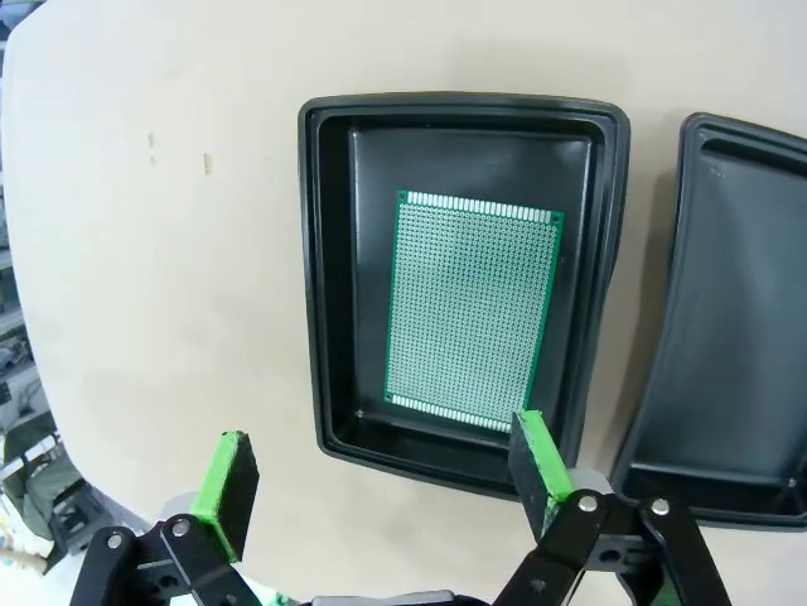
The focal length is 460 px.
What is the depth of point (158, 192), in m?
0.273
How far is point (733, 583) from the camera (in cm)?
22.0
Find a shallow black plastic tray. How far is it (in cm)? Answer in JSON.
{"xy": [539, 152], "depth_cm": 18.5}
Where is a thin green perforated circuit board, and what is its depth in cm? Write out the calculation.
Pixel: (474, 261)
Opposite edges: (391, 299), (544, 324)
Span in pixels = sqrt((544 - 391)**2 + (324 - 299)**2) = 155 px
Physical span ~ 7.8 cm
Depth = focal length * physical span / span in pixels = 460 * 7.8 / 155 = 23.1 cm
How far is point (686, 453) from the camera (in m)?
0.205
